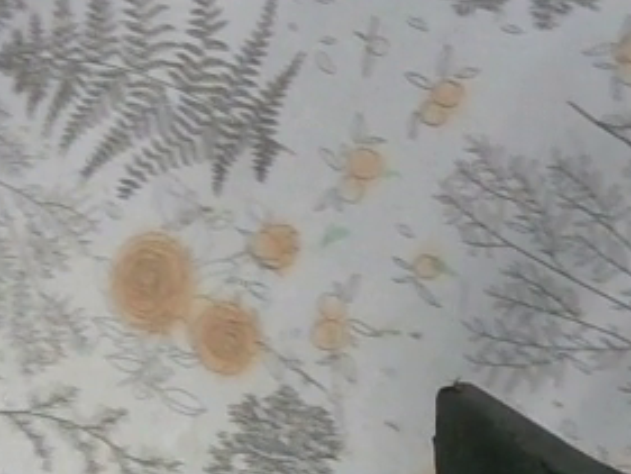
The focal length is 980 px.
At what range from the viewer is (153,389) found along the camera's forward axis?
37.4 cm

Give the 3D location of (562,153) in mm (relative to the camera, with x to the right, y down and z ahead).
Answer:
(76, -26, 318)

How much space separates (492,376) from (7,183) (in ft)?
0.747

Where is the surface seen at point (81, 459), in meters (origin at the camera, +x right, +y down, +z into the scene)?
(-0.096, 0.091, 0.386)

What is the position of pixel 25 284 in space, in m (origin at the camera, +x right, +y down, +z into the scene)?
(-0.125, 0.020, 0.409)

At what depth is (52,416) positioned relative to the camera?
1.294 ft

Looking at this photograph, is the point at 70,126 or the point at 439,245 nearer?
the point at 439,245

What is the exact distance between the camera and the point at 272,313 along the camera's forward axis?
1.167ft

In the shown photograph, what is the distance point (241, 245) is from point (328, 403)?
0.068m

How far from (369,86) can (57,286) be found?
156 mm

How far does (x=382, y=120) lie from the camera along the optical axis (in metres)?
0.345

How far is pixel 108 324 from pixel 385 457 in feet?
0.417

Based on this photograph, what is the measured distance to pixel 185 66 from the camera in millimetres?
385

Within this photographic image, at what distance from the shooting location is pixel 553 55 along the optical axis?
32.2 centimetres

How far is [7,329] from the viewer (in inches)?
16.16

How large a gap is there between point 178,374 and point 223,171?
7.9 cm

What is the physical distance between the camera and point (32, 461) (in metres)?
0.397

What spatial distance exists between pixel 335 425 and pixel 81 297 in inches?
4.88

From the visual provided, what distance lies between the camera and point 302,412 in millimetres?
346
